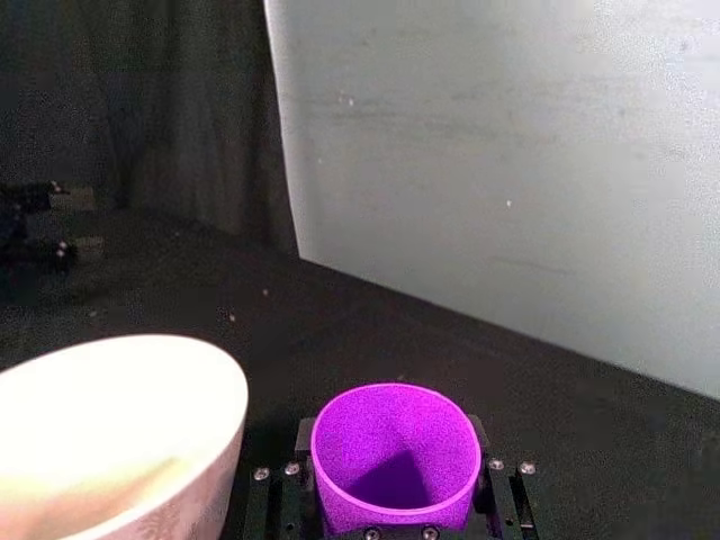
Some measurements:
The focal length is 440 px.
> From the camera's point of view, which is nearer: the black drape located at column 147, row 101 or the spot at pixel column 565, row 140?
the spot at pixel column 565, row 140
> Can you tell how far the spot at pixel column 389, row 50 is from the camera (cm)?
73 cm
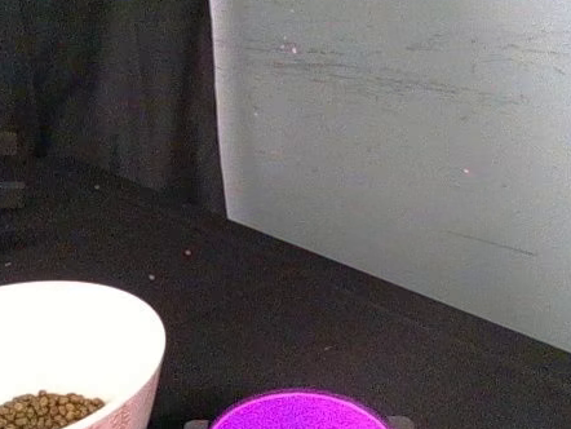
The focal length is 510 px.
> From the camera's point of view, which is nearer: the spot at pixel column 566, row 219 or the spot at pixel column 348, row 420?
the spot at pixel column 348, row 420
> Can you tell how far the spot at pixel column 162, row 306 is from the camera (cm)?
41 cm
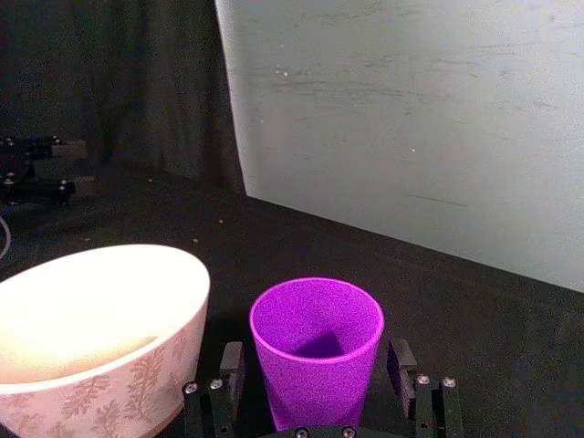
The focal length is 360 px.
> From the camera's point of view, which is nearer: the cup located at column 317, row 347 or the bowl located at column 92, row 338?
the cup
> Can you tell how far the spot at pixel column 537, row 261 is from the camera (cm)?
60 cm
